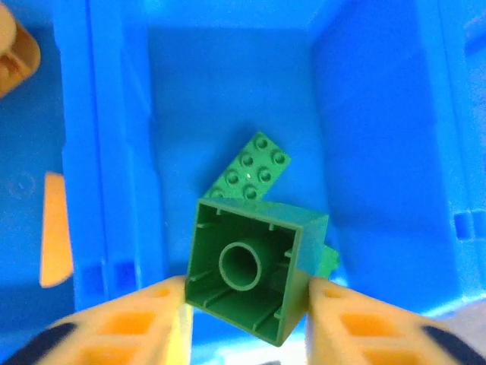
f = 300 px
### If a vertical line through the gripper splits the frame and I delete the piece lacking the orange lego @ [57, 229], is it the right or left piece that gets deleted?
Right

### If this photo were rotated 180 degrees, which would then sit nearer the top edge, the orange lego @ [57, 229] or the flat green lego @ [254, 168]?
The orange lego

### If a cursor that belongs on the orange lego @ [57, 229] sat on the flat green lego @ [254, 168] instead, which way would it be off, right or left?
Right

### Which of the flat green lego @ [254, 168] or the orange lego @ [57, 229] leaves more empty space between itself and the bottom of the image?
The flat green lego

